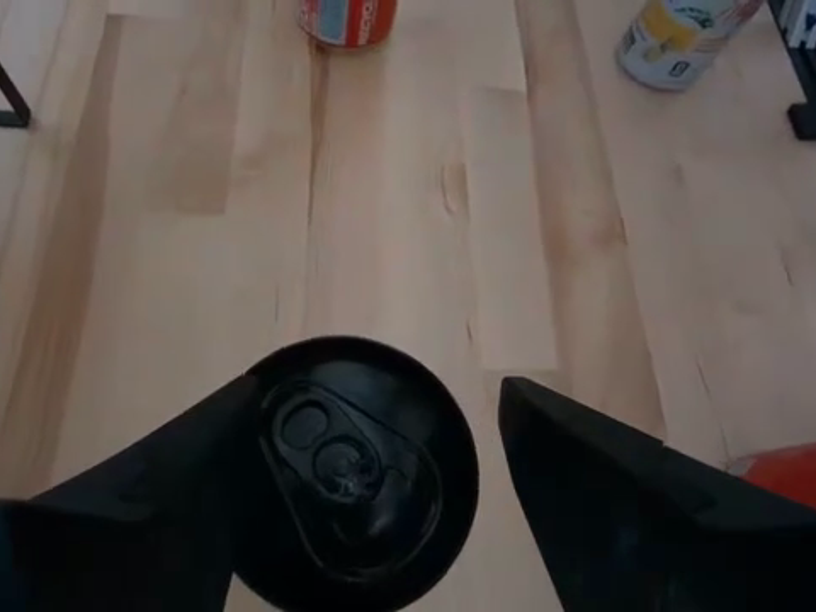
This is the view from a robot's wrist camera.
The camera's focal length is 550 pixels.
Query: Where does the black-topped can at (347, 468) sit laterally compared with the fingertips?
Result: Maybe 0.4 inches to the left.
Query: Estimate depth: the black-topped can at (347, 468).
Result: Approximately 4.2 inches.
